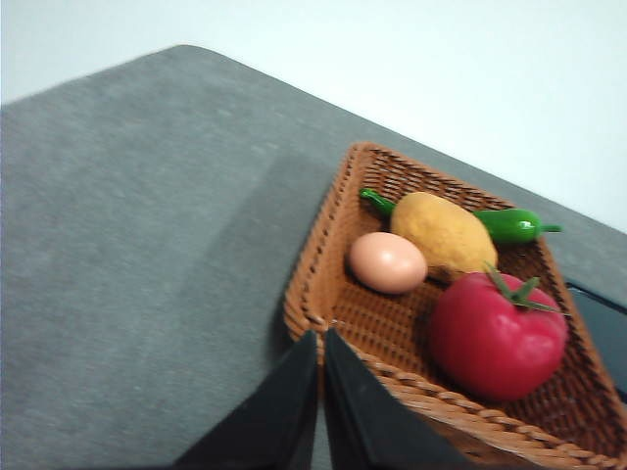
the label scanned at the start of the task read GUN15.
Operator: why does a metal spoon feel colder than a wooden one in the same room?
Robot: metal conducts heat away from your hand faster than wood does.
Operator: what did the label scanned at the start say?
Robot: it said GUN15.
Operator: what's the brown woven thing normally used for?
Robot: holding or carrying things
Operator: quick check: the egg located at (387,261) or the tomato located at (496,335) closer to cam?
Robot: The tomato
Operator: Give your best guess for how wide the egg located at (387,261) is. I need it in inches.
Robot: Approximately 2.3 inches
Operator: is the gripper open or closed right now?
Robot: it looks closed, with the black fingers together.
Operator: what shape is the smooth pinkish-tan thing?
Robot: oval, like an egg
